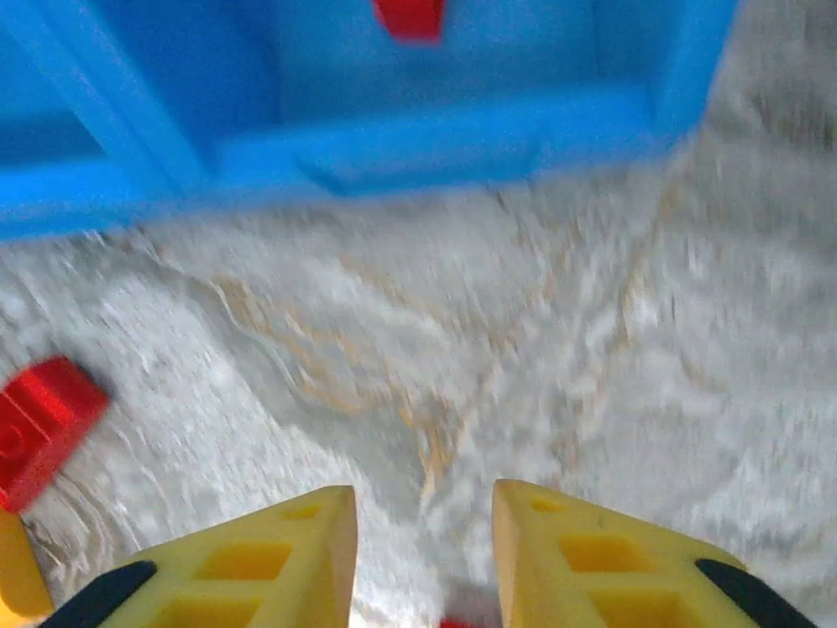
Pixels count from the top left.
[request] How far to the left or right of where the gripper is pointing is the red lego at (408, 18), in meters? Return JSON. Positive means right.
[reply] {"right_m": -0.005}
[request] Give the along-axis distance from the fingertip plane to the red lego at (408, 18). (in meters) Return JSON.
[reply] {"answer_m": 0.146}
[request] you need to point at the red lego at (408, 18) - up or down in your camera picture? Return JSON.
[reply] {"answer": "up"}
